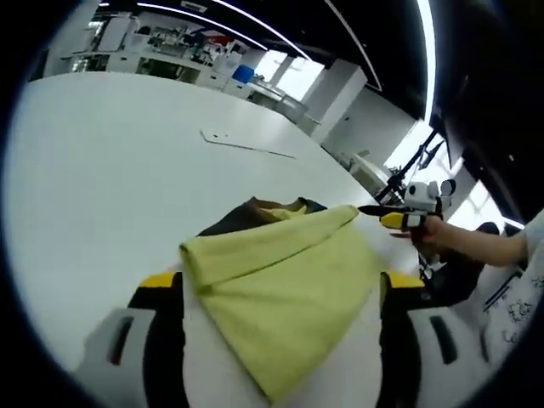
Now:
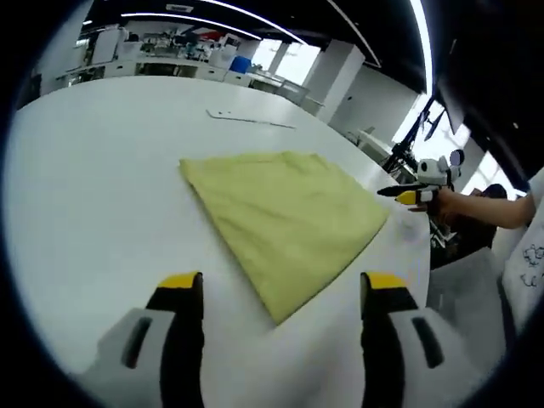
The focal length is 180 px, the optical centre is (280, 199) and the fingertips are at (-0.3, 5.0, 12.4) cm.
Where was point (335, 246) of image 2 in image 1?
[326, 322]
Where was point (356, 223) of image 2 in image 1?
[347, 294]
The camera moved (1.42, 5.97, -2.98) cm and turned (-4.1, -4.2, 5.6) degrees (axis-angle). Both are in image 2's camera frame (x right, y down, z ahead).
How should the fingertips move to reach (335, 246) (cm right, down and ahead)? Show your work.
Match in image 1: (326, 322)
Lens distortion: too large to triangulate
Depth by eye ~ 21.1 cm
Right of the camera ~ 6.9 cm
Down from the camera ~ 5.9 cm
Offset = (right, down, depth) - fingertips = (6.9, 5.9, 21.1) - (-0.3, 5.0, 12.4) = (7.2, 0.9, 8.7) cm
Between the fingers? no
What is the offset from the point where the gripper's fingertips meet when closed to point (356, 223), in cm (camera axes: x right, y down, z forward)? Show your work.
Match in image 1: (347, 294)
Lens distortion: too large to triangulate
Depth by eye ~ 27.5 cm
Right of the camera ~ 12.6 cm
Down from the camera ~ 3.8 cm
Offset = (right, down, depth) - fingertips = (12.6, 3.8, 27.5) - (-0.3, 5.0, 12.4) = (12.9, -1.2, 15.1) cm
Between the fingers? no
